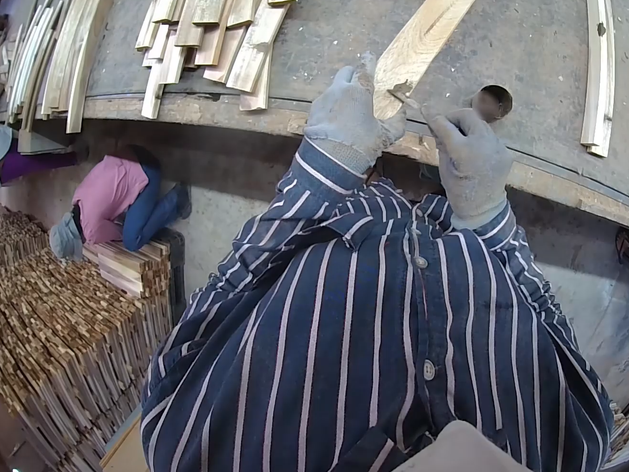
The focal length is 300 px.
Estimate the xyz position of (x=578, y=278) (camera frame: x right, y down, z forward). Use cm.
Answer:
(138.6, 25.1, 108.4)

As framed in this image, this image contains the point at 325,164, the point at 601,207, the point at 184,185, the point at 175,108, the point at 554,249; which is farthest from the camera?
the point at 184,185

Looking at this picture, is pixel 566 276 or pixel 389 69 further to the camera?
pixel 566 276

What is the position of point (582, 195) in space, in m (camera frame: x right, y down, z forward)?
(0.486, -0.072, 0.367)

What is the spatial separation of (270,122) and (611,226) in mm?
1684

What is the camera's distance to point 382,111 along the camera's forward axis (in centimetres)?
28.0

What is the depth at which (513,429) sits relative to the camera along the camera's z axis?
0.126 m

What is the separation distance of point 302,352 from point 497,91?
0.425m

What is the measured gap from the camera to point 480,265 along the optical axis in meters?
0.202

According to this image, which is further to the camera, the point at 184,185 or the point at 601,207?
the point at 184,185

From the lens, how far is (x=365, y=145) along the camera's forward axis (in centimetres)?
24.8

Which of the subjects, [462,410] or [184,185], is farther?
[184,185]

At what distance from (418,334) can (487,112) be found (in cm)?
37.9

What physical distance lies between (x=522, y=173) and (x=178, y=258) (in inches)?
64.78

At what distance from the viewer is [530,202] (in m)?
1.076

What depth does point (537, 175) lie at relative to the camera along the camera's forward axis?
390 millimetres

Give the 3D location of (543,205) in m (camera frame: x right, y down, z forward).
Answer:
(1.051, -0.135, 1.051)

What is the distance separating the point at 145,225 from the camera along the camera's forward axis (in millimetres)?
1242

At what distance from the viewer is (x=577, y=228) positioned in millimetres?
1020

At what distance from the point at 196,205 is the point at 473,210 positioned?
4.898ft

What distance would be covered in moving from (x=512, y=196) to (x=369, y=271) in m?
1.273

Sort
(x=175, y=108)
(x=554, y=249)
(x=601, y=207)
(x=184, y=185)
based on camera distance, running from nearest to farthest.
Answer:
(x=601, y=207) → (x=175, y=108) → (x=554, y=249) → (x=184, y=185)

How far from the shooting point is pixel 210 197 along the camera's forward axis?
1480 mm
